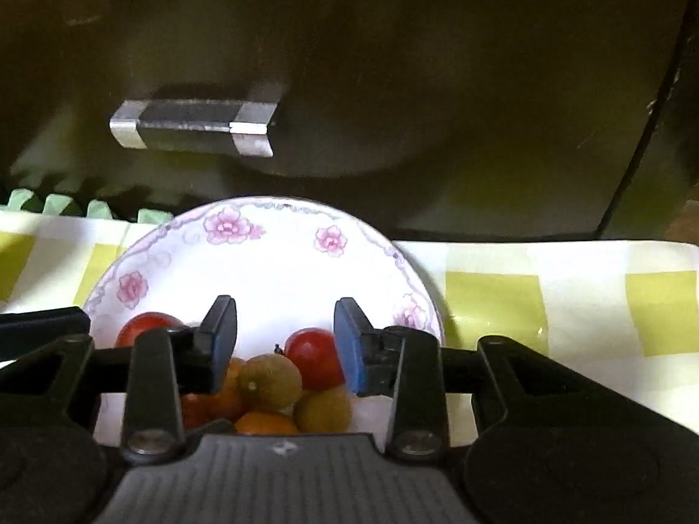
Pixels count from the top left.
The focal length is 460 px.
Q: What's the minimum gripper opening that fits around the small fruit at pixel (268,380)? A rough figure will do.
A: 1in
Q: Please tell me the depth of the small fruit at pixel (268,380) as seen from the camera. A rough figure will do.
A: 7in
